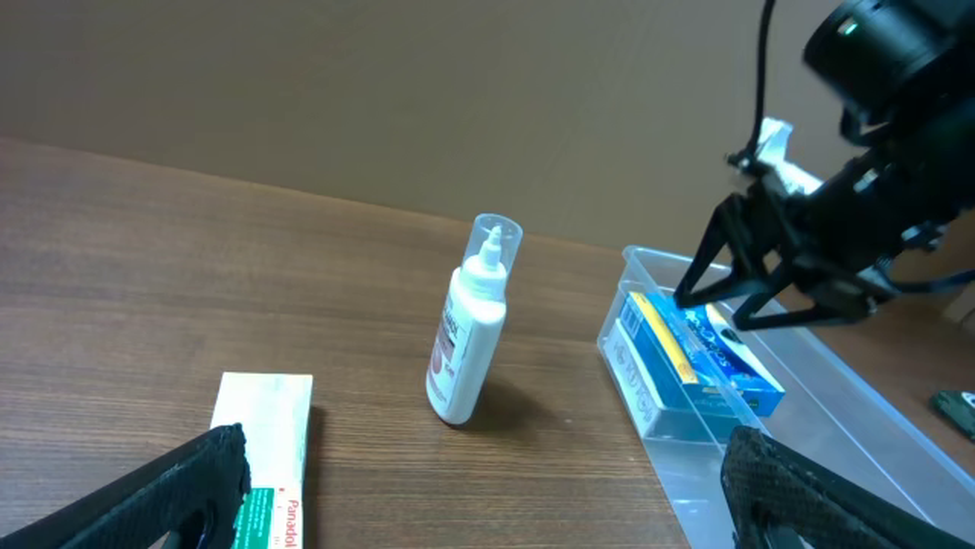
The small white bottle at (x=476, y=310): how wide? about 37 mm
